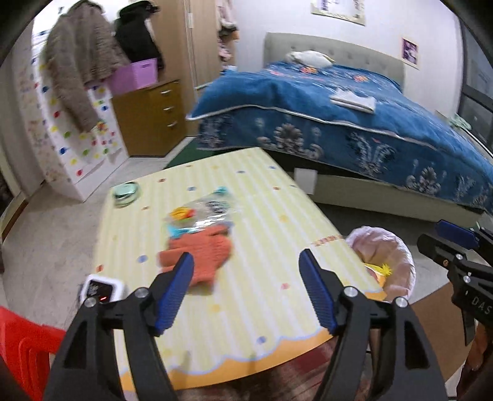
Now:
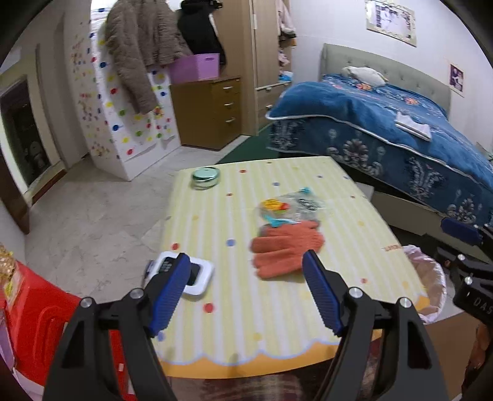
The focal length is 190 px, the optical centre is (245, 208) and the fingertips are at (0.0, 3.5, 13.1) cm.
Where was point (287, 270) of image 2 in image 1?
[187, 283]
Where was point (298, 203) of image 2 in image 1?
[207, 207]
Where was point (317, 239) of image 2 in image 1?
[221, 246]
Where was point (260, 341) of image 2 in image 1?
[170, 357]
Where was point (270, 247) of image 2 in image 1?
[171, 260]
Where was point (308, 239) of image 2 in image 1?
[208, 247]
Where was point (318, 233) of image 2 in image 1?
[223, 238]
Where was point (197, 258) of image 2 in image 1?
[112, 278]
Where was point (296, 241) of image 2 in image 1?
[194, 252]
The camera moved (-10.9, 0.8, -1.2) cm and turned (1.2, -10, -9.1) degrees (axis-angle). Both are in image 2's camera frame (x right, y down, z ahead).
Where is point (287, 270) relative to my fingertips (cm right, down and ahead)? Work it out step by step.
In image 1: (187, 283)
Lens distortion: too large to triangulate
Depth ≈ 25.2 cm
Right of the camera ≈ 5.8 cm
Down from the camera ≈ 8.6 cm
Offset = (right, down, depth) - fingertips = (5.8, 8.6, 25.2) - (0.0, 3.5, 13.1) = (5.8, 5.1, 12.1) cm
If I closed now, would that point be between the fingertips? no
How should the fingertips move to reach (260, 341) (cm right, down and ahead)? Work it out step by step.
In image 1: (170, 357)
Lens distortion: too large to triangulate
Depth ≈ 19.7 cm
Right of the camera ≈ 1.8 cm
Down from the camera ≈ 16.6 cm
Offset = (right, down, depth) - fingertips = (1.8, 16.6, 19.7) - (0.0, 3.5, 13.1) = (1.8, 13.1, 6.6) cm
If I closed now, would that point be between the fingertips? no
